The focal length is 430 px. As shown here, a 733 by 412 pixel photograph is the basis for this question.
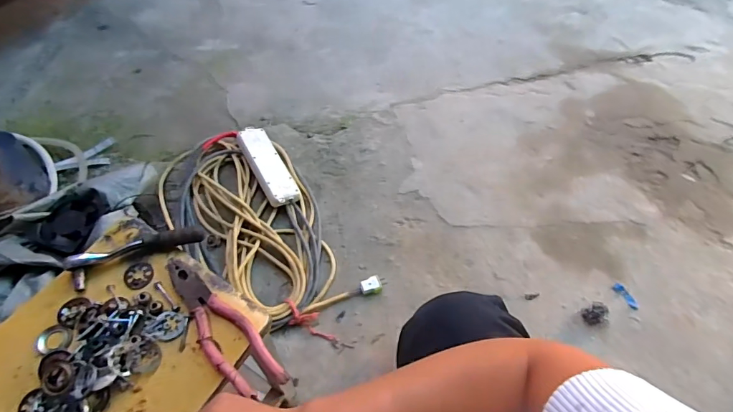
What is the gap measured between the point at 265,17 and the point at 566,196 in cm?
115.3

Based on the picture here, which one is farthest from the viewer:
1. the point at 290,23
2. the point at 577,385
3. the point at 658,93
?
the point at 290,23

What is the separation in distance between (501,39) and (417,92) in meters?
0.47

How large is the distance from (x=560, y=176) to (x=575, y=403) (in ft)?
3.10

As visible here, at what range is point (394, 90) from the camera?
4.266 ft

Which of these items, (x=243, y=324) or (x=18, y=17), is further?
(x=18, y=17)

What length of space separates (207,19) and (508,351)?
153.9 centimetres

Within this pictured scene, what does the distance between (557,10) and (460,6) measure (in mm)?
338

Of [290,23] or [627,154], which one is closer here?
[627,154]

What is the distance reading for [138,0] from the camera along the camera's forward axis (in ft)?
4.83

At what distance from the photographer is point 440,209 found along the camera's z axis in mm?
1089

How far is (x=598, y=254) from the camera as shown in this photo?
103.4 centimetres

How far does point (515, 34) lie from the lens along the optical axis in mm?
1514

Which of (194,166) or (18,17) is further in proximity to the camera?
(18,17)

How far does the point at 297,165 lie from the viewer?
3.737 ft

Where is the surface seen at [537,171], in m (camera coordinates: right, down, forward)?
(0.445, -0.089, 1.126)

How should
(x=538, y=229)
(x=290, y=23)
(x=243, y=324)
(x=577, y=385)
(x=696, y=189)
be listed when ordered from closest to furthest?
(x=577, y=385), (x=243, y=324), (x=538, y=229), (x=696, y=189), (x=290, y=23)

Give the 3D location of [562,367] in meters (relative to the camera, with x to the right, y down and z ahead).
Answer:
(0.155, 0.127, 0.343)

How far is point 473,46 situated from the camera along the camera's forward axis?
59.23 inches

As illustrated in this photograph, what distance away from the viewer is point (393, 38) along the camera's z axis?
138.7cm

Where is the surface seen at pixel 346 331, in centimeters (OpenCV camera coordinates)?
(-4.2, 27.0, 92.8)

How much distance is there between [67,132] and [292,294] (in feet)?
2.63

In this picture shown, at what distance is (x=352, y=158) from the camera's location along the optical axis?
114.2 centimetres
